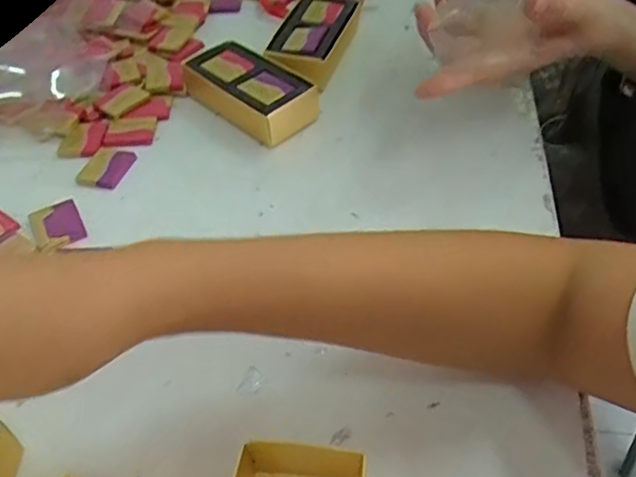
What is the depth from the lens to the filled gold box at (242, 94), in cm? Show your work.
Edge pixels: (197, 54), (308, 126)
Actual span across the line of sight ≈ 11.0 cm
Span in the image = √((308 - 197)² + (126 - 54)²) = 132 px
Focal length ≈ 590 px
Depth = focal length × actual span / span in the image = 590 × 11.0 / 132 = 49.2 cm
